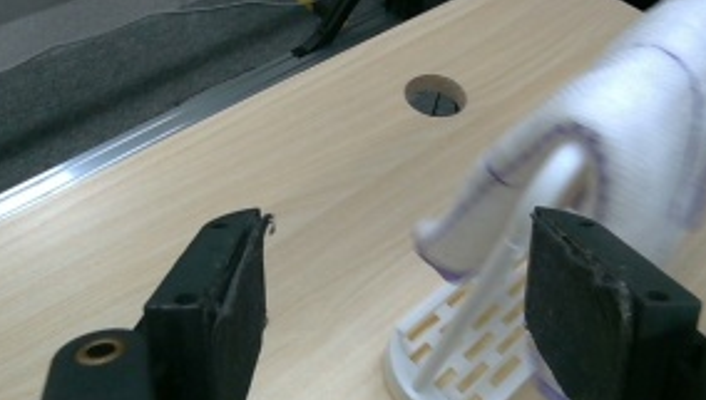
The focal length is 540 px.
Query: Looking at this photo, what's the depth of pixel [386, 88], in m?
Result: around 0.429 m
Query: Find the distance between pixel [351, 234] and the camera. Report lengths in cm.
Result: around 34.2 cm
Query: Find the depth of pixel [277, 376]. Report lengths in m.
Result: around 0.284 m
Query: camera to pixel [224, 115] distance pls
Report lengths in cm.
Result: around 40.0 cm
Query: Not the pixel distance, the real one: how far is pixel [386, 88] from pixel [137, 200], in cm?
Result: around 20.4 cm
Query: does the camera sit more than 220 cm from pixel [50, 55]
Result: no
